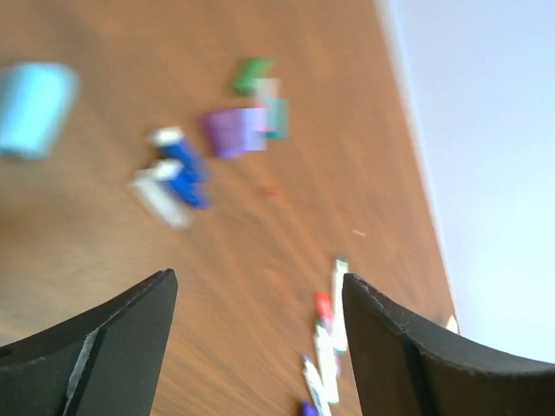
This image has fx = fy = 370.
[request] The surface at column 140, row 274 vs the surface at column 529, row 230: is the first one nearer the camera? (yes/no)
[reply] Yes.
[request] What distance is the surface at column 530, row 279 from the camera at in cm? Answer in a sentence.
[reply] Judging by eye, the surface at column 530, row 279 is 67.0 cm from the camera.
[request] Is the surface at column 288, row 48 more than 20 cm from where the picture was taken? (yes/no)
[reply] Yes.
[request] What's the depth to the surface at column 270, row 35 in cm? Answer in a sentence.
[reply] The surface at column 270, row 35 has a depth from the camera of 29.4 cm.
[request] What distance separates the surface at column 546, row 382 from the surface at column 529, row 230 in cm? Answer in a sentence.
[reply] A string stretched from the surface at column 546, row 382 to the surface at column 529, row 230 would measure 66.1 cm.
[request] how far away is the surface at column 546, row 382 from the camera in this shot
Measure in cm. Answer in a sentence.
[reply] From the viewpoint of this photo, the surface at column 546, row 382 is 4.2 cm away.
